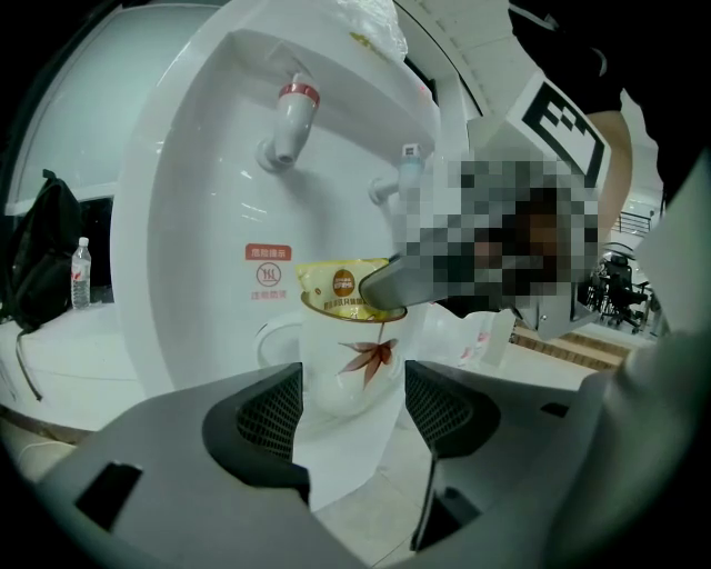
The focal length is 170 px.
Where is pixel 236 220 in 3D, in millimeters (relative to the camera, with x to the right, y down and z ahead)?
(-190, -103, 225)

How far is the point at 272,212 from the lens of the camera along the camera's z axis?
254 mm

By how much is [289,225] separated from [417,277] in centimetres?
24.8

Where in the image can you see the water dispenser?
(199, 222)

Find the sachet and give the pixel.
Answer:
(332, 287)

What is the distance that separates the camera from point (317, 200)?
29.1cm

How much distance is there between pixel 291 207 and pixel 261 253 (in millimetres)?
97

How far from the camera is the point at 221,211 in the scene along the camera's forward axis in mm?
212

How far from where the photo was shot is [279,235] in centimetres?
26.4

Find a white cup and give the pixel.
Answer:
(353,360)

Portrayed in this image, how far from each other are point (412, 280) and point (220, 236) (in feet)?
0.924

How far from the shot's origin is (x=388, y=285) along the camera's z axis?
117 mm

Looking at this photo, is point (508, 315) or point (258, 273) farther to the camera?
point (508, 315)

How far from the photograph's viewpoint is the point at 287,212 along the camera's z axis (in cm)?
26.6

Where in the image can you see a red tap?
(292, 106)

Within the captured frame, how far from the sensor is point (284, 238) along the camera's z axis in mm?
270

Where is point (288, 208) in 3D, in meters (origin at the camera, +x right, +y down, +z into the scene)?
(-0.117, -0.134, 0.266)

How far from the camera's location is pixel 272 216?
0.834 feet

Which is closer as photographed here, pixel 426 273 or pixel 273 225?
pixel 426 273

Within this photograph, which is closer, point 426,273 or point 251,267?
point 426,273
